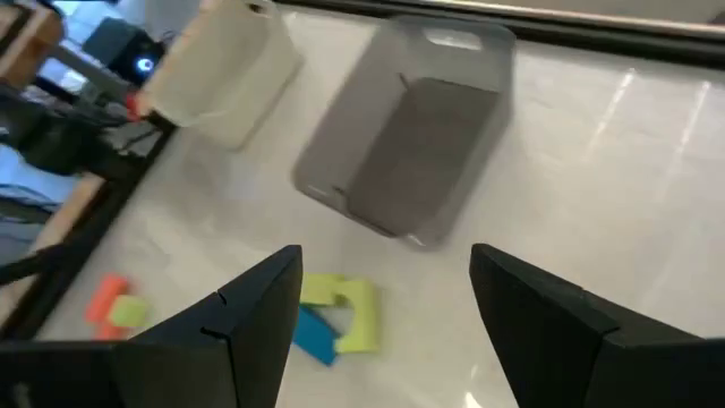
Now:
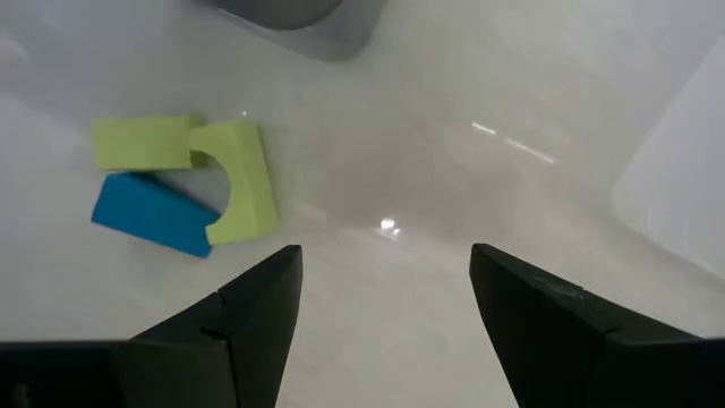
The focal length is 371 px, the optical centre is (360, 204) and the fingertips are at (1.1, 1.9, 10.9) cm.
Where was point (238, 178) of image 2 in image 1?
[359, 310]
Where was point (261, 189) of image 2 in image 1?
[371, 321]
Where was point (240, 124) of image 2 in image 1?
[366, 281]
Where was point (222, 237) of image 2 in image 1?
[342, 347]
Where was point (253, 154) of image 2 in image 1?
[370, 300]
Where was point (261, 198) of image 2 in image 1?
[370, 327]
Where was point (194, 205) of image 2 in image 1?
[329, 329]
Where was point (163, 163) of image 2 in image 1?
[316, 300]
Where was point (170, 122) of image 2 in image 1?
[328, 277]
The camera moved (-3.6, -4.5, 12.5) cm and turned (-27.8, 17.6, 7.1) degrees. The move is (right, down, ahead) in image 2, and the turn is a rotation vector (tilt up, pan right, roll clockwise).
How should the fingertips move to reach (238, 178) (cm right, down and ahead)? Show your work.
Match in image 1: (359, 310)
Lens distortion: small
With the camera's turn undone = (359, 310) rotated by (27.8, -17.6, -7.1) degrees = (242, 133)
Parallax in y = 133 - 178 = -45 px
Pixels from centre = 133 - 204 = -71 px
Depth = (focal length × move down - pixels from centre × move ahead) / parallax = (371 × (-4.5) - (-71) × 12.5) / (-45) = (-1669.5 - (-887.5)) / (-45) = -782 / (-45) = 17.4 cm
Right of the camera = (x - centre x) × depth / focal length = (238 - 360) × 17.4 / 371 = -5.7 cm
Down from the camera = (y - centre y) × depth / focal length = (178 - 204) × 17.4 / 371 = -1.2 cm
From the fingertips = (right, down, depth) - fingertips = (-5.7, -1.2, 17.4) - (1.1, 1.9, 10.9) = (-6.8, -3.1, 6.5) cm
Between the fingers? no
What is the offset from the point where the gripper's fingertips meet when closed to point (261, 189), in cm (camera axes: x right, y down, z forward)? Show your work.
Match in image 1: (371, 321)
Lens distortion: small
With the camera's turn undone = (371, 321) rotated by (27.8, -17.6, -7.1) degrees = (257, 142)
Parallax in y = 142 - 189 = -47 px
Pixels from centre = 142 - 204 = -62 px
Depth = (focal length × move down - pixels from centre × move ahead) / parallax = (371 × (-4.5) - (-62) × 12.5) / (-47) = (-1669.5 - (-775)) / (-47) = -894.5 / (-47) = 19.0 cm
Right of the camera = (x - centre x) × depth / focal length = (261 - 360) × 19.0 / 371 = -5.1 cm
Down from the camera = (y - centre y) × depth / focal length = (189 - 204) × 19.0 / 371 = -0.8 cm
From the fingertips = (right, down, depth) - fingertips = (-5.1, -0.8, 19.0) - (1.1, 1.9, 10.9) = (-6.2, -2.7, 8.1) cm
Between the fingers? no
